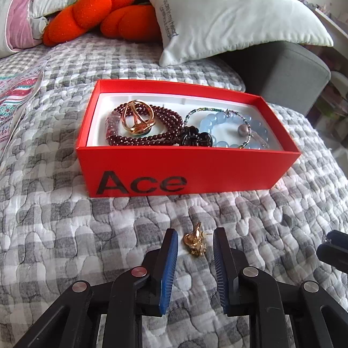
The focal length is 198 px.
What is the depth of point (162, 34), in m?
0.352
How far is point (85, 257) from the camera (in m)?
0.115
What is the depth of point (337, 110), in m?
1.098
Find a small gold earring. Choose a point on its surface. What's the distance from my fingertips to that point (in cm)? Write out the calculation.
Where the fingertips would meet: at (197, 231), depth: about 13.1 cm
Small gold earring: at (195, 242), depth: about 14.6 cm
Ahead = object depth - fingertip depth = 14.6 - 13.1 = 1.5 cm
Right of the fingertips: about -0.1 cm
Down from the fingertips: about 1.3 cm
Distance = sqrt(ahead^2 + right^2 + down^2) = sqrt(1.5^2 + (-0.1)^2 + 1.3^2) = 2.0 cm
